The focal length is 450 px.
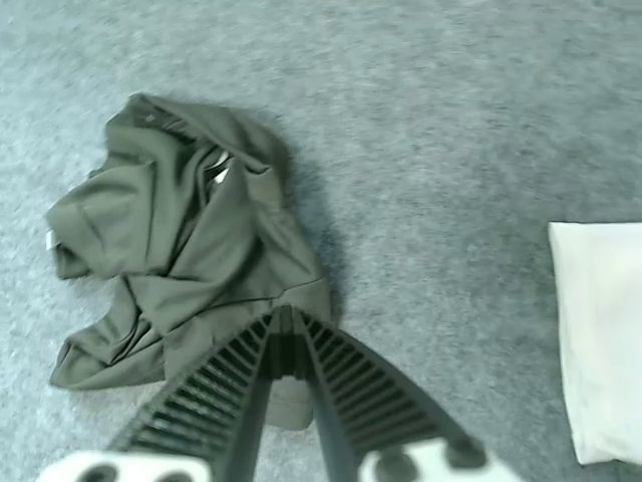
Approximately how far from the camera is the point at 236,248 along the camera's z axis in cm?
29.6

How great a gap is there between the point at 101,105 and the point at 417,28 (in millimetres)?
249

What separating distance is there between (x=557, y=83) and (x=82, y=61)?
35.9 centimetres

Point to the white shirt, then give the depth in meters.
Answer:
[601, 342], 0.279 meters

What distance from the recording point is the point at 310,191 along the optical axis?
1.053 ft

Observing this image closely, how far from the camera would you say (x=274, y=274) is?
0.299 metres

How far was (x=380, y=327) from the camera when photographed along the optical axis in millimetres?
300

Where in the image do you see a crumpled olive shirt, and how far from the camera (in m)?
(182, 242), 0.292 m

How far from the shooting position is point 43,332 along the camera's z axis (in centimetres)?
33.4

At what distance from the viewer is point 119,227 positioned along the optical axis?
1.003 feet

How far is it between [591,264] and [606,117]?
0.100m

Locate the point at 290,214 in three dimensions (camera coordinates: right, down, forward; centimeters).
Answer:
(-1.7, -1.7, 26.8)

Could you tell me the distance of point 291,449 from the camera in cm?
29.7

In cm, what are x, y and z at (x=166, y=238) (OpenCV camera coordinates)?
(-9.7, -0.3, 28.9)

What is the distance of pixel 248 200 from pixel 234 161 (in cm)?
2.9

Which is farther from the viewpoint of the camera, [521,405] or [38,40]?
[38,40]

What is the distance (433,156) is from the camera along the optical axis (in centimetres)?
31.4

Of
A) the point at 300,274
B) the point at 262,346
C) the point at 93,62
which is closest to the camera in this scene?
the point at 262,346

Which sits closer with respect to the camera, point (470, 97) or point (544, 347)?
point (544, 347)
